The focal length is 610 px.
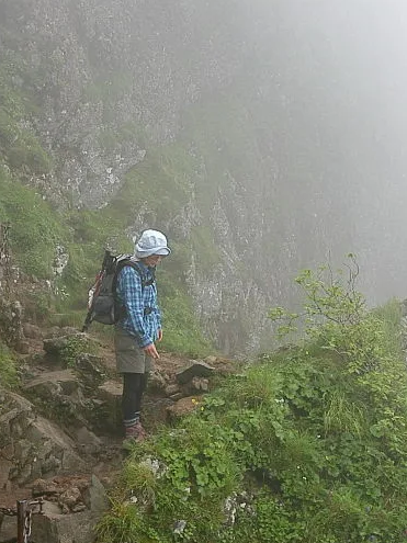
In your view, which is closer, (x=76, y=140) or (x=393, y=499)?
(x=393, y=499)

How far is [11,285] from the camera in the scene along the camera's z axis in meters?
13.0

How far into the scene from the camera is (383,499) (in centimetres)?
778

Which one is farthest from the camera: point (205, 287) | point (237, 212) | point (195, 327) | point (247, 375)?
point (237, 212)

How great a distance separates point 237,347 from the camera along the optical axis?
24327 mm

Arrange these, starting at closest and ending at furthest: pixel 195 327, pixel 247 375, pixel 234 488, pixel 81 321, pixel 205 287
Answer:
pixel 234 488 < pixel 247 375 < pixel 81 321 < pixel 195 327 < pixel 205 287

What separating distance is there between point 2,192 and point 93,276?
324cm

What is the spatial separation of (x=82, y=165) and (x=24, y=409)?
14.0 m

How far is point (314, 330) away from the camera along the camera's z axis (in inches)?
393

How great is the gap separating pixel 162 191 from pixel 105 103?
4.07m

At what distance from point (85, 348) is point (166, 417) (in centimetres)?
229

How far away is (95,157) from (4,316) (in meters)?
12.1

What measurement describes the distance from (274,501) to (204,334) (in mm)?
14154

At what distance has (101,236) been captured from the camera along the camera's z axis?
1868 cm

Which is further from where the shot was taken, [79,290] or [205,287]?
[205,287]

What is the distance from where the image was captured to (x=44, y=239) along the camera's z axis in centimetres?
1525

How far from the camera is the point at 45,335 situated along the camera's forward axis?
1174 cm

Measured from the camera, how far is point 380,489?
788cm

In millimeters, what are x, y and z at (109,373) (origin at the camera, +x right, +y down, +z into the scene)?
(-1549, 1673, 9767)

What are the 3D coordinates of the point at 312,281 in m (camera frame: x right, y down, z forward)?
(1.88, 0.20, 10.77)

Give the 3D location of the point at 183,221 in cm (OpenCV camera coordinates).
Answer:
(-79, -188, 2402)

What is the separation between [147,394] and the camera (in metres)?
9.57

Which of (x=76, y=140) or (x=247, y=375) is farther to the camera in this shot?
(x=76, y=140)
